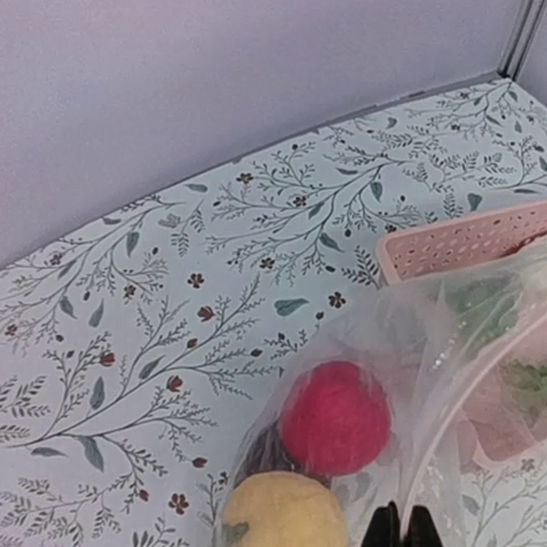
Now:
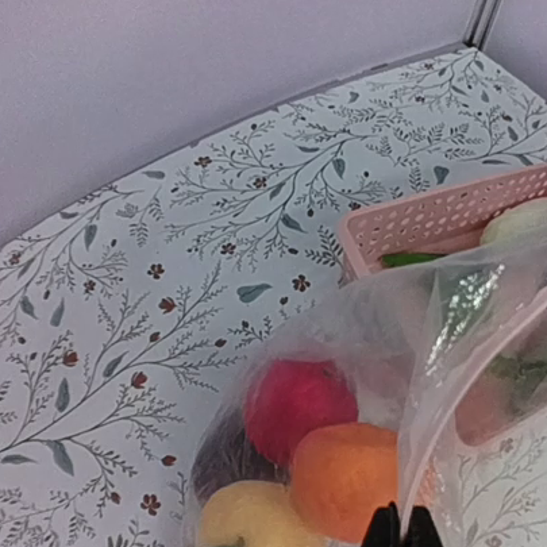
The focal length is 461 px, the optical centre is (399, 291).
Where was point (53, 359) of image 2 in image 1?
[90, 358]
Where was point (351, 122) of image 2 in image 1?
[389, 147]
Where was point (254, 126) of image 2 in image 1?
[295, 146]
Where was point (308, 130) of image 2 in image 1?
[347, 153]
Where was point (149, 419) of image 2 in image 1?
[182, 421]
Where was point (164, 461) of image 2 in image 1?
[194, 462]
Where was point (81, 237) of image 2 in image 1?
[123, 243]
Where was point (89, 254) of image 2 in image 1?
[131, 260]
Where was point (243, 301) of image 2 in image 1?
[280, 314]
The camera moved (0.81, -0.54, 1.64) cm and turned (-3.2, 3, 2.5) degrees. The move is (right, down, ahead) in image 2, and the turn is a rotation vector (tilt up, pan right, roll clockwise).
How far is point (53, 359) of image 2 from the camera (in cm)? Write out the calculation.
Same point in image 1: (90, 358)
Lens distortion: too large to triangulate
Depth ≈ 33.2 cm
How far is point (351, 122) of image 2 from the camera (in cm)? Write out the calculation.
Same point in image 1: (389, 147)
Lens distortion: too large to triangulate
Depth ≈ 54.4 cm
